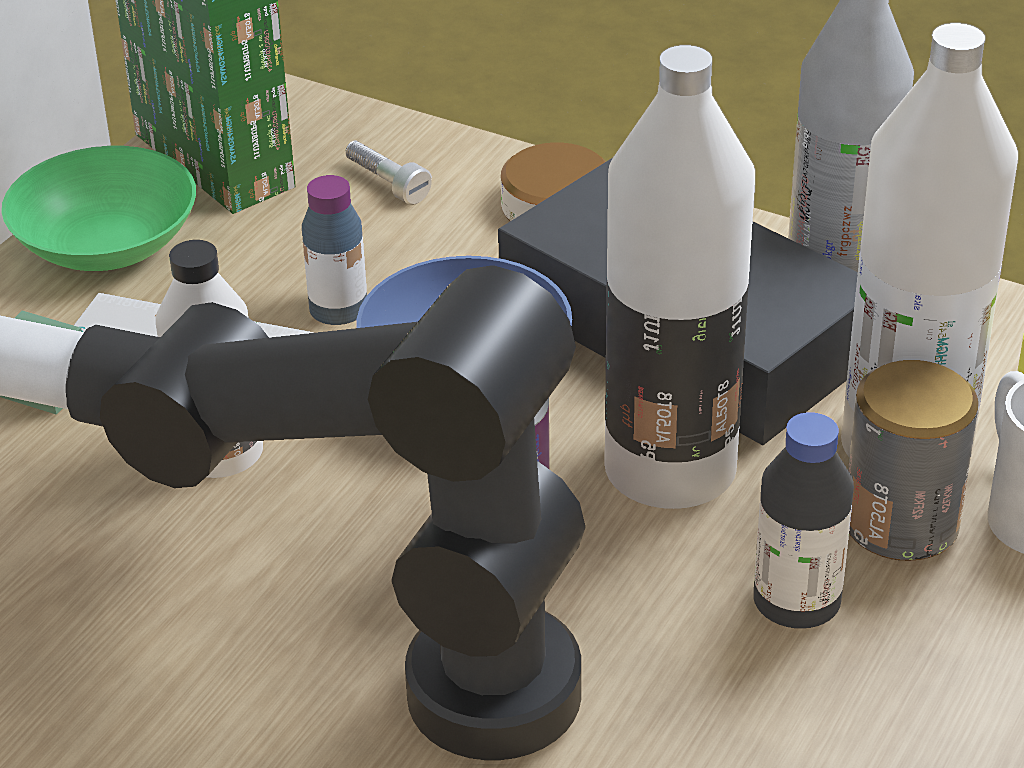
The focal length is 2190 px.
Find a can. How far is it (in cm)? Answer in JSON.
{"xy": [910, 458], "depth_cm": 132.3}
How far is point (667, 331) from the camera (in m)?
1.332
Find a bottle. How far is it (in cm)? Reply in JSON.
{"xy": [333, 252], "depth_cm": 154.1}
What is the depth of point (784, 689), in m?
1.299
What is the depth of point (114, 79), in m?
3.465
